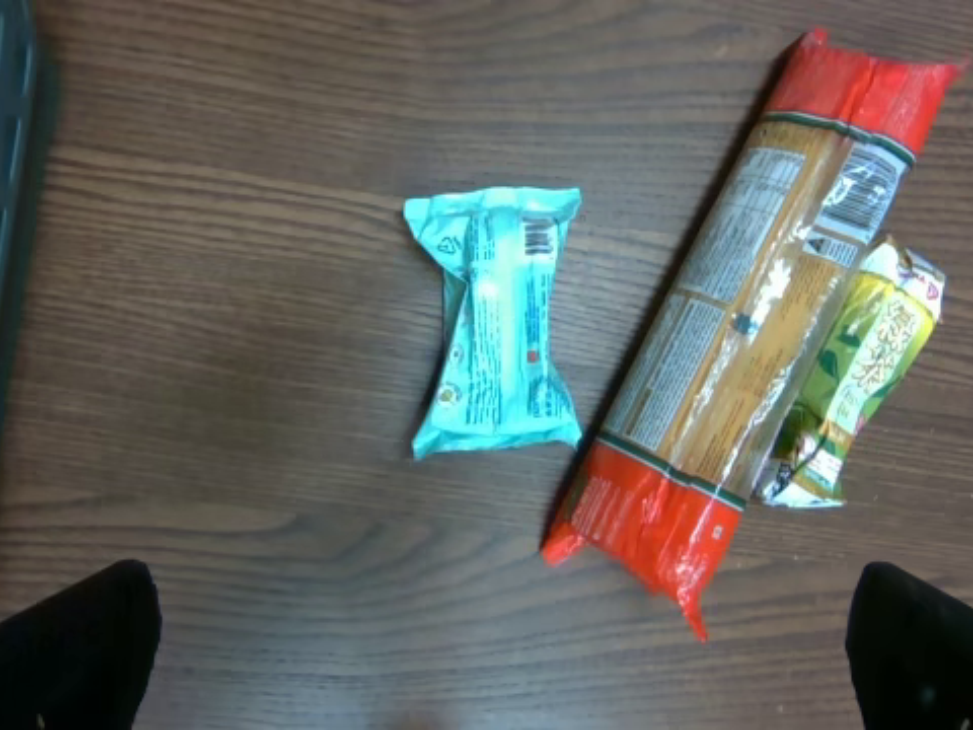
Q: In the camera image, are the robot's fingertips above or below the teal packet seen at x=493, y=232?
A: Below
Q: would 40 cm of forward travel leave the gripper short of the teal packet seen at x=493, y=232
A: No
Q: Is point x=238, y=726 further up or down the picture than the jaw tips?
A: Down
